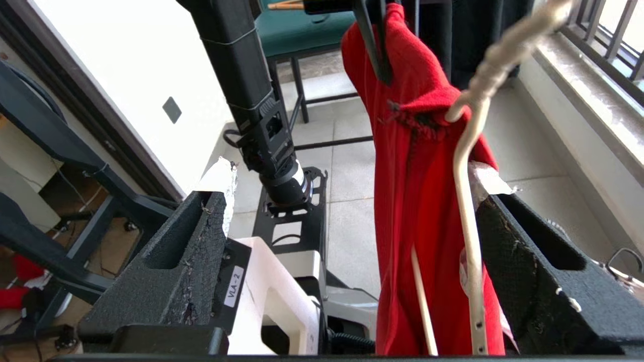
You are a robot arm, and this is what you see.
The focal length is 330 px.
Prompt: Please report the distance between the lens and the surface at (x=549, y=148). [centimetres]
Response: 124.3 centimetres from the camera.

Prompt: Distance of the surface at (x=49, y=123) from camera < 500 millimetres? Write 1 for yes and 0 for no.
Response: 1

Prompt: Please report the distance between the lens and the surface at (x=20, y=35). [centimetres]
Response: Estimated at 92.3 centimetres.

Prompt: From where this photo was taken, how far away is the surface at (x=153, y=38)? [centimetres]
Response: Maybe 131.0 centimetres.

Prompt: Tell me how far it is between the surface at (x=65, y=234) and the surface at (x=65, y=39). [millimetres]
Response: It comes to 845 millimetres.

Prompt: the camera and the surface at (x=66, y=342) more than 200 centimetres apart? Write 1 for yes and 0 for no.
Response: 0

